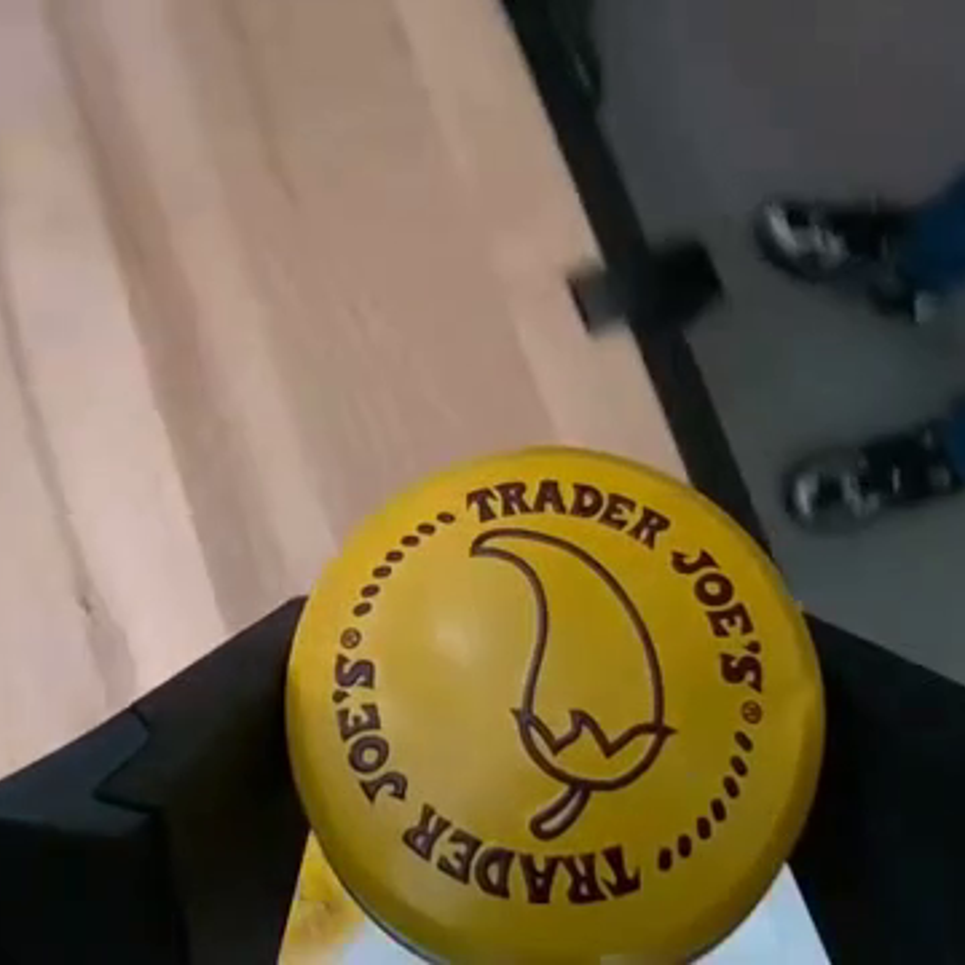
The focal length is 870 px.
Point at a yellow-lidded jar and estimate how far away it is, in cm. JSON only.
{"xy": [550, 703], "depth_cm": 7.5}
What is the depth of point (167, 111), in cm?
34.9
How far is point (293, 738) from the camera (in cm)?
7.9
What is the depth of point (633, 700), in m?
0.075
